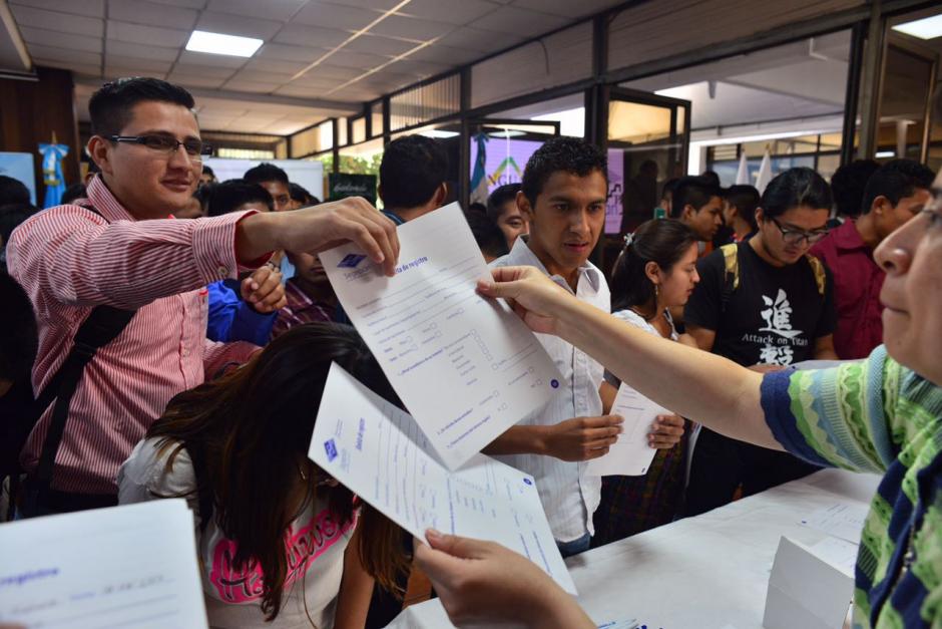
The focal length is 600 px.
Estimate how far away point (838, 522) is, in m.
1.427
